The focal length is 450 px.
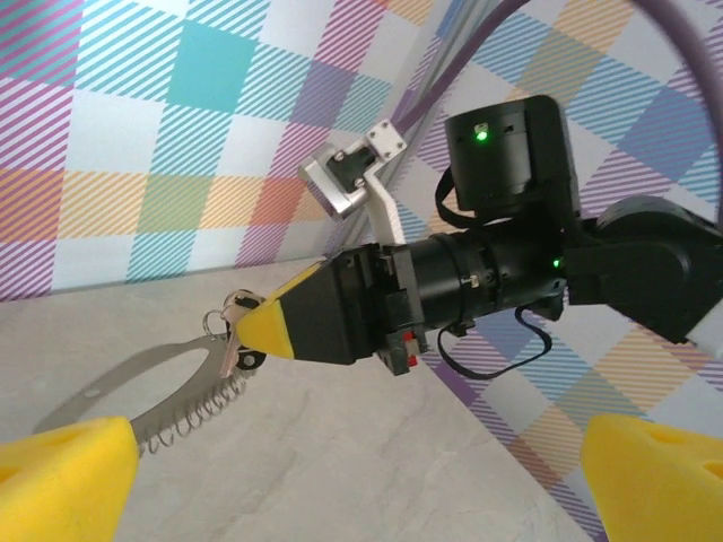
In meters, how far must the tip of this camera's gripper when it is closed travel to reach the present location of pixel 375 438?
0.520

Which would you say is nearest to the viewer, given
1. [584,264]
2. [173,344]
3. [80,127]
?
[584,264]

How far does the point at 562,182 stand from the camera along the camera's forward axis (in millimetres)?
245

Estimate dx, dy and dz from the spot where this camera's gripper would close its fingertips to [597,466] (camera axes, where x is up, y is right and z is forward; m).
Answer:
(-0.004, 0.048, -0.004)

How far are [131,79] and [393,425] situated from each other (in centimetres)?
51.7

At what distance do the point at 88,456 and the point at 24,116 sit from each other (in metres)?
0.438

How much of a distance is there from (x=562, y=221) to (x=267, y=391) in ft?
1.397

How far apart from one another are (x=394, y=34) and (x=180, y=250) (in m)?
0.432

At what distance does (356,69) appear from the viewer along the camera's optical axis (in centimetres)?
62.4

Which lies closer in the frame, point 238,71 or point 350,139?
point 238,71

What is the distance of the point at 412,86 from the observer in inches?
28.80

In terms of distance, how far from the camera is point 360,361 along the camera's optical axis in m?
0.683

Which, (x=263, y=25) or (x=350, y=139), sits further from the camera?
(x=350, y=139)

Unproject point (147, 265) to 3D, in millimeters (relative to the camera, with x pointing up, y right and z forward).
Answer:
(9, -284, 605)

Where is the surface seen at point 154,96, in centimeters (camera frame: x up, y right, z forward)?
(18.4, -21.0, 46.0)

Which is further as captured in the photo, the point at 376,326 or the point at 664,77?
the point at 664,77

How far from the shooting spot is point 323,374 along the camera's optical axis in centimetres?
62.8

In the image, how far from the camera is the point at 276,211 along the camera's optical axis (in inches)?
28.07

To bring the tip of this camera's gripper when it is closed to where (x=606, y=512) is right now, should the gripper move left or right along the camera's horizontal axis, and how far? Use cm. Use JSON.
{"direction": "right", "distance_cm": 4.9}

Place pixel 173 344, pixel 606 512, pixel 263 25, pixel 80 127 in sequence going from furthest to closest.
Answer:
1. pixel 173 344
2. pixel 263 25
3. pixel 80 127
4. pixel 606 512

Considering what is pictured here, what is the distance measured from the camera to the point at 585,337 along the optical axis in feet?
2.143

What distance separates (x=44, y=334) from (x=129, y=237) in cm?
14.5

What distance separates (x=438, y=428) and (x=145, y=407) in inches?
15.68

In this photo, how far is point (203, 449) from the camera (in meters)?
0.463

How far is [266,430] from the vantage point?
515 mm

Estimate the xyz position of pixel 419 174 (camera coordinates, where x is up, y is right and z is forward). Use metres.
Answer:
(0.175, 0.116, 0.794)

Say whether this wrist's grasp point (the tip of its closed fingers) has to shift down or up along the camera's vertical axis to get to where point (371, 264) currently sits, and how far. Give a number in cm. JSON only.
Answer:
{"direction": "up", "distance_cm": 4.0}
